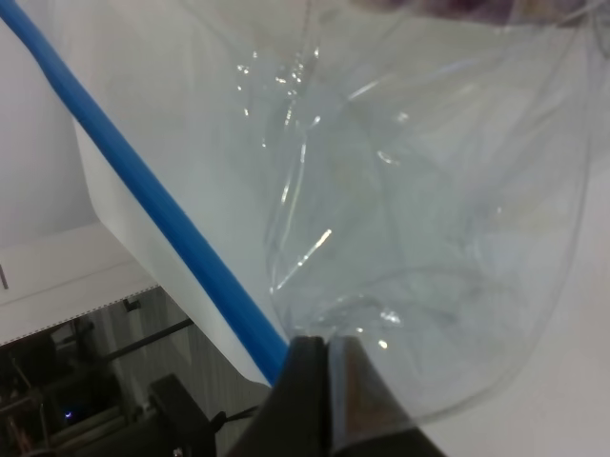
Is pixel 469,249 nearer than 0.098 meters to the camera or not? Answer: no
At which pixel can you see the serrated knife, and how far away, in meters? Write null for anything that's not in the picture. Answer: null
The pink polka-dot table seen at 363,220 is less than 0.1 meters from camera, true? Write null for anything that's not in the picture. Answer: null
